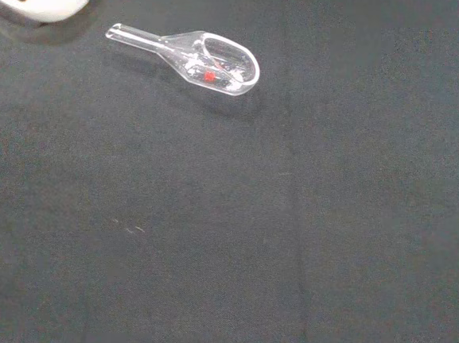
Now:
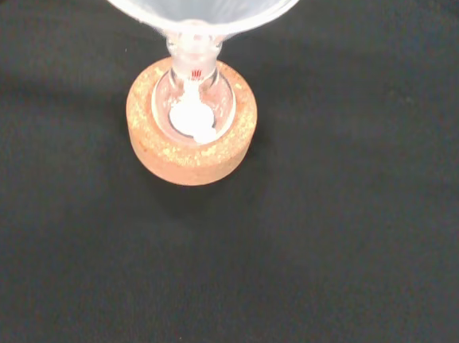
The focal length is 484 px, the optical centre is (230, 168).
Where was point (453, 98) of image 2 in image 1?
[199, 217]
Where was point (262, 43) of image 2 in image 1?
out of view
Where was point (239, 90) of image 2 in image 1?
out of view
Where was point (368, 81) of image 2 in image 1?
[90, 205]
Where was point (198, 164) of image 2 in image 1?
out of view
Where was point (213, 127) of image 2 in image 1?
out of view
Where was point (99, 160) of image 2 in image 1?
out of view
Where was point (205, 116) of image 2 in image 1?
out of view
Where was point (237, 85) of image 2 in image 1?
out of view
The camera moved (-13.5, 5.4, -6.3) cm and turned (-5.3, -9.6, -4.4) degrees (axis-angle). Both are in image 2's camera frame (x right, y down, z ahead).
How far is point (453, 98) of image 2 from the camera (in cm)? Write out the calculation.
Match in image 1: (199, 217)
Lens distortion: small
With the camera's turn undone = (199, 217) rotated by (5.3, 9.6, 4.4) degrees = (278, 173)
Disparity in x = 278 - 453 = -175 px
Pixels from centre = 278 - 230 = 48 px
Depth = (focal length * move right - pixels from centre * move ahead) / disparity = (484 * (-13.5) - 48 * (-6.3)) / (-175) = (-6534 - (-302.4)) / (-175) = -6231.6 / (-175) = 35.6 cm
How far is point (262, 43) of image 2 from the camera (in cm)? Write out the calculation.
Match in image 1: out of view, so can't triangulate
Estimated depth: about 35.8 cm
